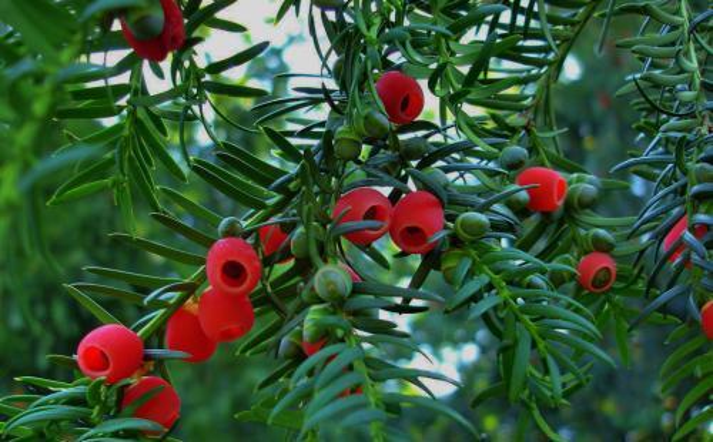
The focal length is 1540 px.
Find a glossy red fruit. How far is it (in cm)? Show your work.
Pixel: (110, 352)
Opposite edges: (77, 358), (143, 348)
Apparent size = √((143 - 77)² + (358 - 348)²) = 67 px
True size ≈ 1.1 cm
Depth = focal length · true size / apparent size = 1540 · 1.1 / 67 = 25.3 cm
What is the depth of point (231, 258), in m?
0.259
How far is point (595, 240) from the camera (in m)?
0.303
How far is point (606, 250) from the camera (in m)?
0.303
